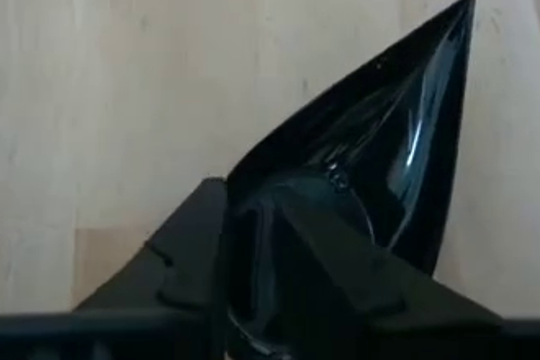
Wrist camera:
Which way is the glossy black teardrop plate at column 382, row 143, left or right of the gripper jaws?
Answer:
Going by the photo, right.
